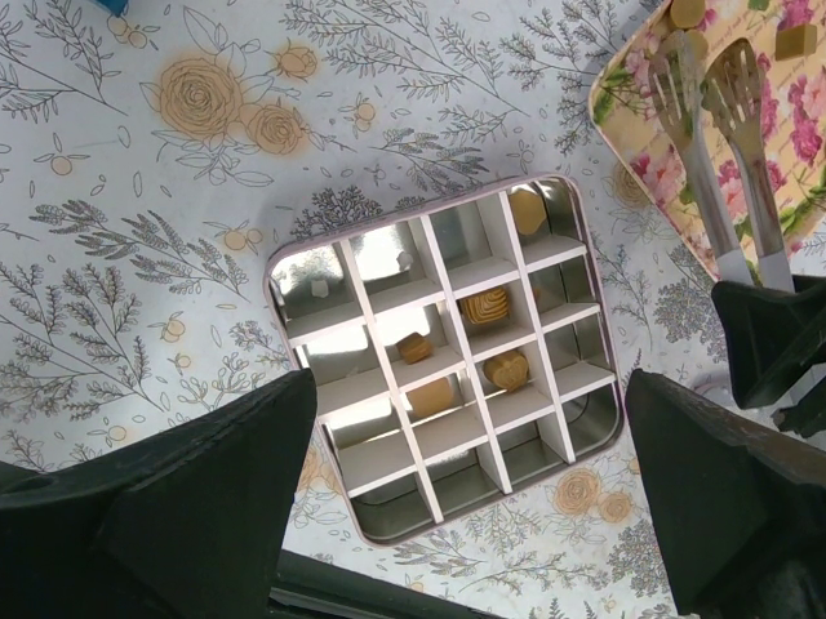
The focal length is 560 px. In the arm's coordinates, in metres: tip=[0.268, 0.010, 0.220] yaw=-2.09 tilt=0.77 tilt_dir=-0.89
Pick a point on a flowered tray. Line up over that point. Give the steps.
Flowered tray: at (809, 103)
Where the gripper would land: (373, 300)
Offset right in the image ≈ 0.341 m
Offset up in the image ≈ 0.135 m
Image right, in the arm's axes = (cos(yaw), sin(yaw)) = (cos(-2.09), sin(-2.09)) = (-0.496, -0.868)
Image up, in the arm's axes = (-sin(yaw), cos(yaw)) = (0.868, -0.496)
Move = offset right * image right + offset up * image up = 0.341 * (-0.496, -0.868) + 0.135 * (0.868, -0.496) = (-0.052, -0.363) m
Target = tip + move = (0.268, 0.010) + (-0.052, -0.363) = (0.216, -0.353) m
Distance to move = sqrt((-0.052)^2 + (-0.363)^2) = 0.367 m
Lined up before the move (within 0.02 m)? 0.367 >= 0.02, so no
